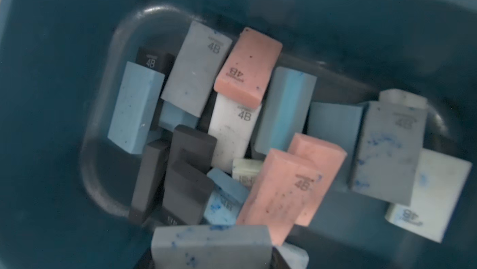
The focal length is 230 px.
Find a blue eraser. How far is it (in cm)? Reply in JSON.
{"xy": [141, 84], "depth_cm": 12.6}
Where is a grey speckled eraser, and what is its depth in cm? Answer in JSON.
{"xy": [209, 260], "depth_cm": 8.3}
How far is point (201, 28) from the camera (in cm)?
12.8
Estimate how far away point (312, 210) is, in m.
0.123
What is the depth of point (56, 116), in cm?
13.3
